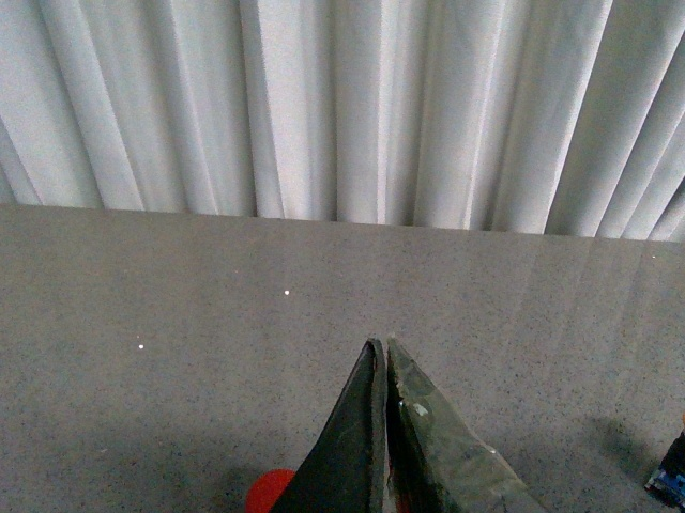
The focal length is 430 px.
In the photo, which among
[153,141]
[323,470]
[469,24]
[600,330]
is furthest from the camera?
[153,141]

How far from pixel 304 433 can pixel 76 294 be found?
1.184ft

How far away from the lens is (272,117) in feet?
1.965

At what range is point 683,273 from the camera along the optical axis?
56.6 centimetres

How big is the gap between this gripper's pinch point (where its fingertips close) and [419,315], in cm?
39.9

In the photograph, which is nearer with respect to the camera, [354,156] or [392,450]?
[392,450]

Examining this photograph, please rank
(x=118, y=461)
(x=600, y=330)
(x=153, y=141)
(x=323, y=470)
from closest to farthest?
(x=323, y=470), (x=118, y=461), (x=600, y=330), (x=153, y=141)

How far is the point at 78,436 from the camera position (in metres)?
0.353

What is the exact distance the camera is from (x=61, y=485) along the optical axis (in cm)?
31.7

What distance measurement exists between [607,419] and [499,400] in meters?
0.090

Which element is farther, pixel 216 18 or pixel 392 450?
pixel 216 18

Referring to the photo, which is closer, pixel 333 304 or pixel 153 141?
pixel 333 304

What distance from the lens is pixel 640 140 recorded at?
1.879 ft

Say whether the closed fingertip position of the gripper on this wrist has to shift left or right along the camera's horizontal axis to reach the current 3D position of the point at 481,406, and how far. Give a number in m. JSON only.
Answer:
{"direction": "right", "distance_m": 0.115}

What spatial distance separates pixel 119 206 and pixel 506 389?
25.83 inches

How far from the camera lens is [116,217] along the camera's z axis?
724mm

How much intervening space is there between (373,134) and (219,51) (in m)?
0.241

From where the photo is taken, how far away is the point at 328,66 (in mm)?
595

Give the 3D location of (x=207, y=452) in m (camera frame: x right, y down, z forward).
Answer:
(-0.108, 0.153, 0.341)

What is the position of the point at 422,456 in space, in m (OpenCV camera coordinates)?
(0.012, 0.030, 0.065)

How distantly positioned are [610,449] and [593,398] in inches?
2.12

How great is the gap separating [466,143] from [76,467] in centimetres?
57.7

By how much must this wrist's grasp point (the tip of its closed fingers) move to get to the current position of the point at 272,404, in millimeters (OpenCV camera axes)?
(-71, 106, 280)

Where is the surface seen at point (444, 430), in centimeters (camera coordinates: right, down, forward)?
(1.6, 2.7, 6.8)

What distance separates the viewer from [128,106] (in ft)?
2.065

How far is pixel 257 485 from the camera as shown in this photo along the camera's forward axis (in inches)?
9.45

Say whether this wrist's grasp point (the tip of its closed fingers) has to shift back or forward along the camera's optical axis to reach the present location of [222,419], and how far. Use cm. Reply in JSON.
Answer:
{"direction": "forward", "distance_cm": 26.7}
